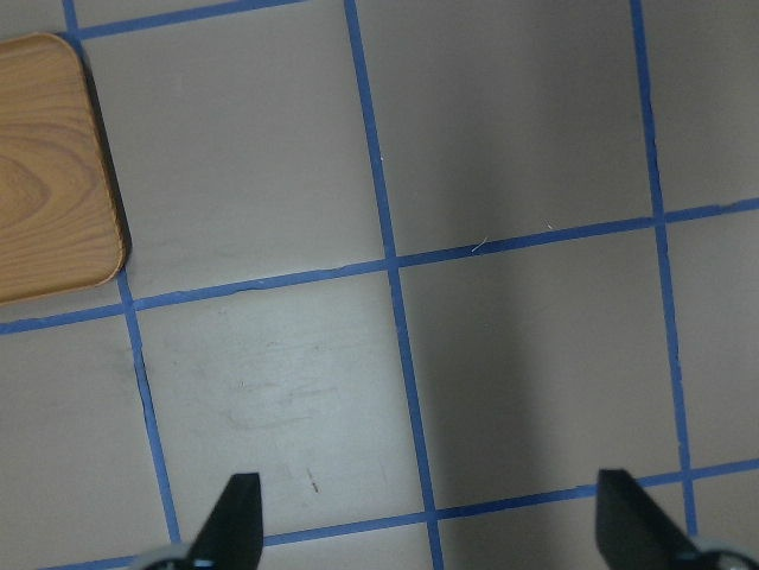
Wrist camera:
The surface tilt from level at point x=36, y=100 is 1 deg.
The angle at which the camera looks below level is 85 deg.
